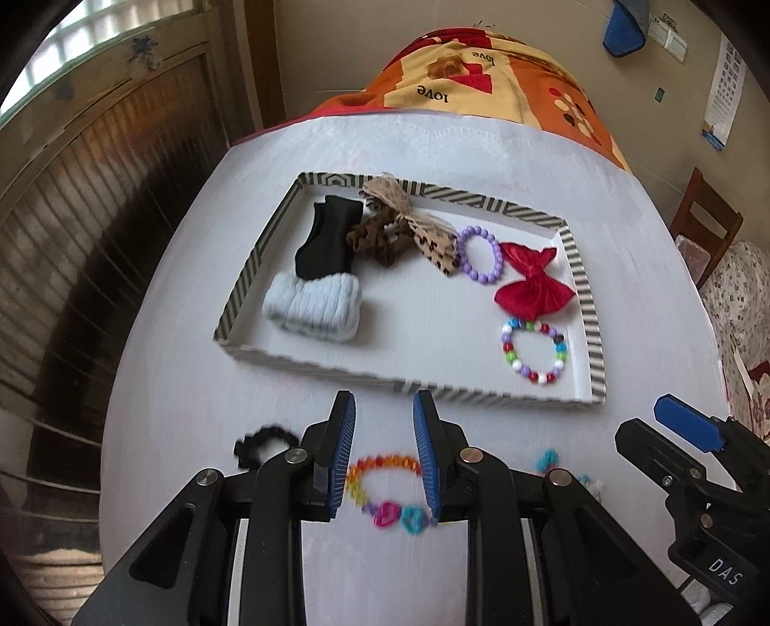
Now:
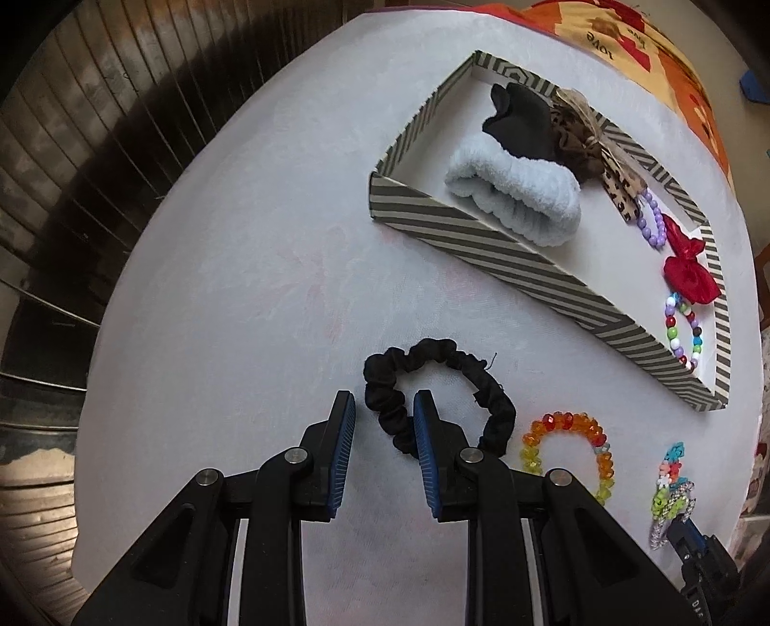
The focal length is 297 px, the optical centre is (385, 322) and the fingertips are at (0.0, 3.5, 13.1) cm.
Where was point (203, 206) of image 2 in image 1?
[143, 362]
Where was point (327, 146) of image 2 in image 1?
[201, 312]
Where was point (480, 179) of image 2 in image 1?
[280, 315]
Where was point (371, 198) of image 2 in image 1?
[222, 349]
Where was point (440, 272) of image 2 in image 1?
[274, 381]
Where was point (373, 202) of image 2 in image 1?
[225, 350]
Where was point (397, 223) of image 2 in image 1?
[242, 358]
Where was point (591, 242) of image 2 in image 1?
[395, 316]
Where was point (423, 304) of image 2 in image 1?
[265, 404]
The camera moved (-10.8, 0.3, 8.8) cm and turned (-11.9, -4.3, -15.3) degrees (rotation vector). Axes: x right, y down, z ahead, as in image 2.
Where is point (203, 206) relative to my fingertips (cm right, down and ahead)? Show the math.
Match in image 1: (143, 362)
Lens distortion: too large to triangulate
Depth by eye ~ 15.2 cm
Right of the camera ~ -11.5 cm
Down from the camera ~ -7.4 cm
Offset = (right, down, depth) - fingertips = (-11.5, -7.4, 15.2) - (0.0, 3.5, 13.1) = (-11.5, -10.9, 2.1) cm
Would closing now pinch that exact spot? no
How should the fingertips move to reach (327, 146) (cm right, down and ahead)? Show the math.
Match in image 1: (201, 312)
Lens distortion: too large to triangulate
Depth by eye ~ 17.0 cm
Right of the camera ~ -3.9 cm
Down from the camera ~ -11.8 cm
Offset = (right, down, depth) - fingertips = (-3.9, -11.8, 17.0) - (0.0, 3.5, 13.1) = (-3.9, -15.3, 3.9) cm
Would closing now pinch that exact spot? no
